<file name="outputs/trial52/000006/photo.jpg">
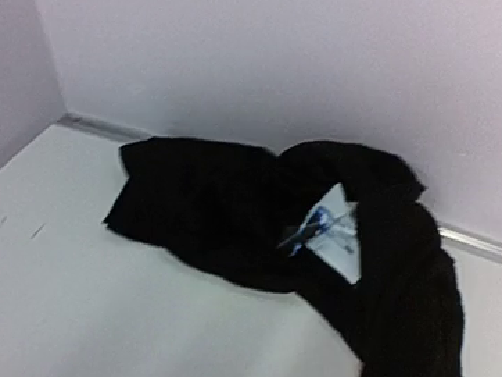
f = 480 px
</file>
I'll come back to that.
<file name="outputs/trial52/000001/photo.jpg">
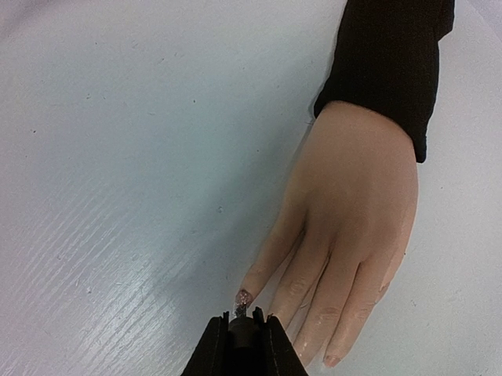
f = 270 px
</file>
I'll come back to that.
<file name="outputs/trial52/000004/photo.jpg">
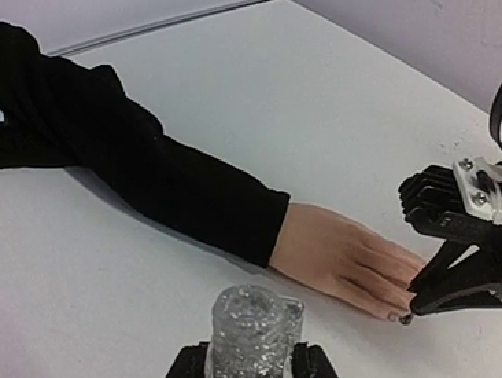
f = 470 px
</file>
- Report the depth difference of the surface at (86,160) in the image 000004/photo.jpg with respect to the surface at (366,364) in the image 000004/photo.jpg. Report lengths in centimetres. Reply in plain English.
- The gap is 5.5 centimetres.
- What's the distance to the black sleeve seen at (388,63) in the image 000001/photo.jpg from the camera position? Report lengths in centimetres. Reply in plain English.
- The black sleeve seen at (388,63) in the image 000001/photo.jpg sits about 13.3 centimetres away.
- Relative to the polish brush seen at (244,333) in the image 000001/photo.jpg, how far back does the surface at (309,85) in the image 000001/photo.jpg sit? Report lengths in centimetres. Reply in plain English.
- Estimated 8.6 centimetres.
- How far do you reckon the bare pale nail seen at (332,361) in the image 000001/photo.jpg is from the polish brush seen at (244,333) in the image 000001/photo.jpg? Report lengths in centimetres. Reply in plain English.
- Approximately 9.4 centimetres.
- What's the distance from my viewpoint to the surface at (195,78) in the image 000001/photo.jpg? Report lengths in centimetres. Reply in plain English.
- Estimated at 15.6 centimetres.
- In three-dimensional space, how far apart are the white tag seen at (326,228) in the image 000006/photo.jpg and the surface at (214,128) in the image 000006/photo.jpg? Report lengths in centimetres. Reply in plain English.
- approx 25.3 centimetres
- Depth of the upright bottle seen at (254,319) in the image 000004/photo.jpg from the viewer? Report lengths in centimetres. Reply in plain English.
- Its depth is about 8.4 centimetres.
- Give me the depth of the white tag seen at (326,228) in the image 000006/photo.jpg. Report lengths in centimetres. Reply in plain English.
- Roughly 47.4 centimetres from the viewpoint.
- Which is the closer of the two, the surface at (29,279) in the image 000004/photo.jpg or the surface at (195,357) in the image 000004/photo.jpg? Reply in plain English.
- Going with the surface at (195,357) in the image 000004/photo.jpg.
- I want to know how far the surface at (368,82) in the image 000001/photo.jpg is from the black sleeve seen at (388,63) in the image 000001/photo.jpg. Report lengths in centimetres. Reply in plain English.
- roughly 2.3 centimetres
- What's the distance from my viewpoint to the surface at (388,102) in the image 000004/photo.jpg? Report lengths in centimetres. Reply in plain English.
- The surface at (388,102) in the image 000004/photo.jpg sits about 60.8 centimetres away.
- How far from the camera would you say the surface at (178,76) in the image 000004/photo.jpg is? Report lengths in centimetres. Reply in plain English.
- 56.2 centimetres from the camera.
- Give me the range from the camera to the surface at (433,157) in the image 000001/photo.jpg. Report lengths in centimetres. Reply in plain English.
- Maybe 17.5 centimetres.
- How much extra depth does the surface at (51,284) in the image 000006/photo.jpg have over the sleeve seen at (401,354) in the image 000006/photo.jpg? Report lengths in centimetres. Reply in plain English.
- The gap is 13.1 centimetres.
